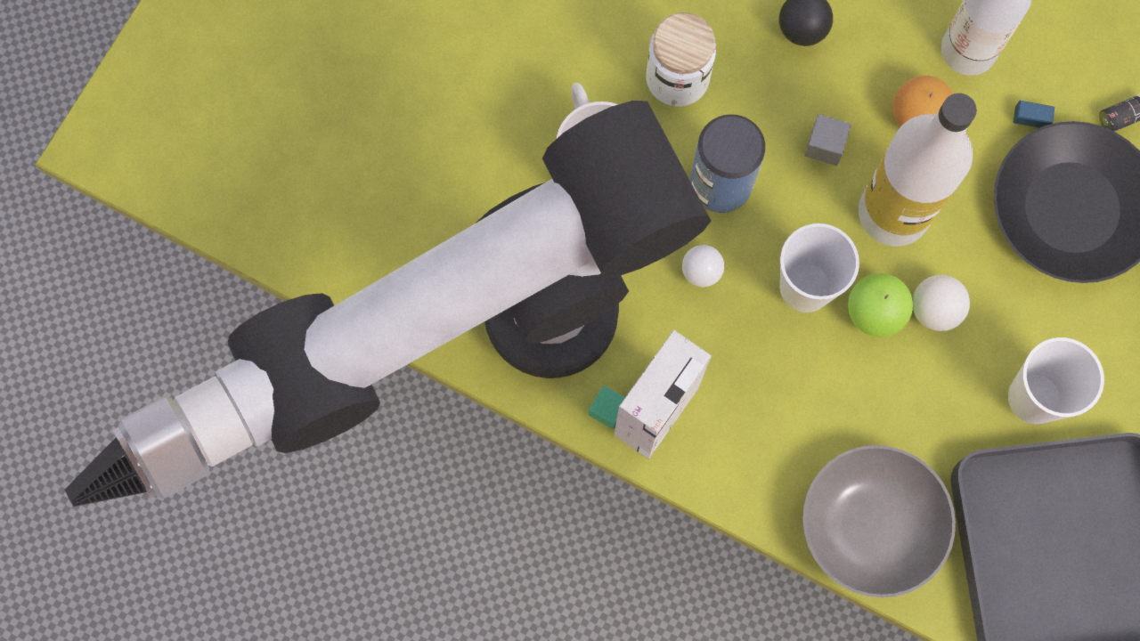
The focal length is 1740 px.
how far between the bowl at x=879, y=521 and the can at x=727, y=162
a: 0.39 m
b: 0.70 m
c: 1.27 m
d: 2.31 m
a
how far between the bottle at x=918, y=173 and the ball at x=940, y=303
a: 0.36 m
b: 0.18 m
c: 0.04 m
d: 0.09 m
b
how far between pixel x=907, y=638 and pixel x=258, y=52
a: 5.44 m
b: 0.68 m
c: 2.72 m
d: 1.36 m
d
how far between pixel x=30, y=198 and pixel x=105, y=288
a: 0.09 m
b: 0.19 m
c: 0.02 m
d: 0.05 m
b
how far between pixel x=1130, y=625 and pixel x=899, y=304
a: 0.39 m
b: 0.19 m
c: 0.80 m
a
Report the depth value at the ball at x=940, y=303.
a: 3.22 m
b: 1.72 m
b
Guess how far pixel x=793, y=266 is from the lens.
a: 0.90 m
b: 1.78 m
b
What's the z-distance of the bottle at x=918, y=173 from the camera?
a: 3.25 m
b: 1.12 m
c: 2.28 m
d: 1.60 m
d
